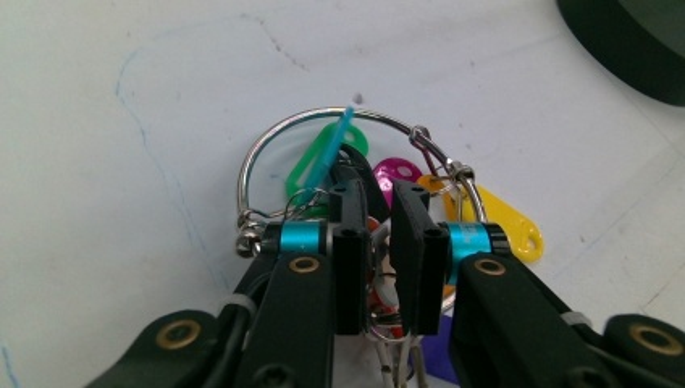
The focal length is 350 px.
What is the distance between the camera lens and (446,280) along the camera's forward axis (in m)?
0.077

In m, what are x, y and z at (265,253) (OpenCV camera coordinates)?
(-0.017, 0.013, 0.078)

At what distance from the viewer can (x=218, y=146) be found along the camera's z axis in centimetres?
13.0

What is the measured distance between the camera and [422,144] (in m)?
0.140

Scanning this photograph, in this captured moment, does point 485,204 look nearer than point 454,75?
Yes

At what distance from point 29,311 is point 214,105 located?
8.6 centimetres

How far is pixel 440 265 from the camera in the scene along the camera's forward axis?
0.249 ft

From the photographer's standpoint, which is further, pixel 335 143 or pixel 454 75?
pixel 454 75

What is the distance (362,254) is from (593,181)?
17.4 cm

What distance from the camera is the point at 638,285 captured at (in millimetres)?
162

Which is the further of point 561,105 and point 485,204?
point 561,105

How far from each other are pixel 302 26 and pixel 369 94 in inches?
1.95

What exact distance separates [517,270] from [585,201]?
0.478 feet

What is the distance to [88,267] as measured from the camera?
0.329ft

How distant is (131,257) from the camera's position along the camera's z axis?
105 mm

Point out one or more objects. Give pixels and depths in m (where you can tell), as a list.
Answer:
- metal ring (267,146)
- tags (356,162): 0.125 m

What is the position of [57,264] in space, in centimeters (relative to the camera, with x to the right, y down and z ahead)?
(-8.1, 2.0, 9.9)

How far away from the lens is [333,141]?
0.404 feet
